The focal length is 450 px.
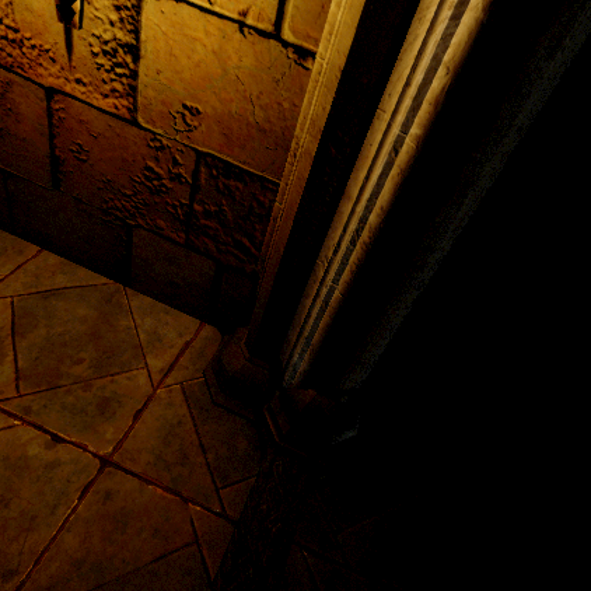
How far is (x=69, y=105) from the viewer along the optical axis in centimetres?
209

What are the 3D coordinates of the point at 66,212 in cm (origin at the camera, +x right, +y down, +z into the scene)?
(-132, -50, 260)

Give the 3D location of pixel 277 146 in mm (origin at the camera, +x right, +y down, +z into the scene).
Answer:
(-75, -649, 1872)

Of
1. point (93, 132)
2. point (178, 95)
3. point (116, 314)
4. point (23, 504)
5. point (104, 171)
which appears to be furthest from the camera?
point (116, 314)

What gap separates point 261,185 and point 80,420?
144cm

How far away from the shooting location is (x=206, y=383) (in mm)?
2571

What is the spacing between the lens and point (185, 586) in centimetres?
198

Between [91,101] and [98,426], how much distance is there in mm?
1555

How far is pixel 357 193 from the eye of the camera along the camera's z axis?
1.54 metres

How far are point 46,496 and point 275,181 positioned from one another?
1.68 m

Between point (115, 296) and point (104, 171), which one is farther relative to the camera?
point (115, 296)

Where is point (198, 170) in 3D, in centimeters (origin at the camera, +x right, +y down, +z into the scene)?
(-46, -61, 209)

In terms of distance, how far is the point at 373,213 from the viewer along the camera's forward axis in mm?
1496

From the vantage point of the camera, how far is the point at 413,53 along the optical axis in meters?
1.21

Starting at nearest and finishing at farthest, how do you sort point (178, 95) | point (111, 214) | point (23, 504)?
point (178, 95) < point (23, 504) < point (111, 214)

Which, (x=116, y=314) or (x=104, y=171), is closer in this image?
(x=104, y=171)

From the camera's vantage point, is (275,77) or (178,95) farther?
(178,95)

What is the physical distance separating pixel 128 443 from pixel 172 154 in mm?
1403

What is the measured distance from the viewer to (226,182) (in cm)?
209

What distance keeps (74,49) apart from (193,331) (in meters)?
1.61

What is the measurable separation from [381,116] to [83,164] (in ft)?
5.49

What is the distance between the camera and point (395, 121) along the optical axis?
132cm

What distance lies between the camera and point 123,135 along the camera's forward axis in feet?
6.90
